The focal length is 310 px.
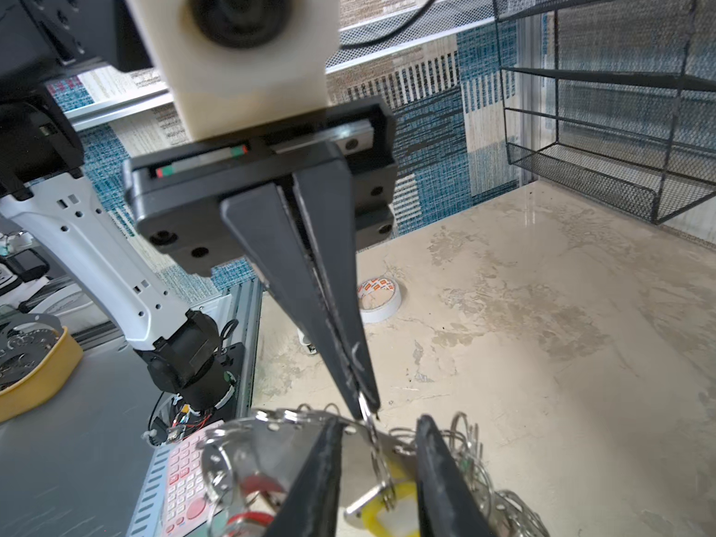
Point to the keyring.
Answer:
[253, 444]

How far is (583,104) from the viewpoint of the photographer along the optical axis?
568 millimetres

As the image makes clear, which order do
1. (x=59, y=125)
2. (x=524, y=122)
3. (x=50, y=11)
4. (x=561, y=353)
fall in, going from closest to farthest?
(x=50, y=11)
(x=59, y=125)
(x=561, y=353)
(x=524, y=122)

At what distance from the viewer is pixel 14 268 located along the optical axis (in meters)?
1.083

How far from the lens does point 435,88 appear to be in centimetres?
65.6

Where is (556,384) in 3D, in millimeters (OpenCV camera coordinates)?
(233, 127, 351)

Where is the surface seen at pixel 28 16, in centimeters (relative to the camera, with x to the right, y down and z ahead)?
(-16.4, -11.9, 16.6)

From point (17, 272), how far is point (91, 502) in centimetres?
103.6

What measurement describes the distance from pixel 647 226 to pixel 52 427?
1070mm

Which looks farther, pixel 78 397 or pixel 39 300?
pixel 39 300

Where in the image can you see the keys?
[397,520]

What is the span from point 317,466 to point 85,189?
0.412 m

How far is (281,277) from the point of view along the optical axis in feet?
0.341

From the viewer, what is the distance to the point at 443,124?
694 millimetres

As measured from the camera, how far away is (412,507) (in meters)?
0.108

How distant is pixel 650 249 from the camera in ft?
1.498

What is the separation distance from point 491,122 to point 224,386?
0.747 m

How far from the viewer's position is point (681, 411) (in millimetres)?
290

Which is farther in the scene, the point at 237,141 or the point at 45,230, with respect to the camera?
the point at 45,230
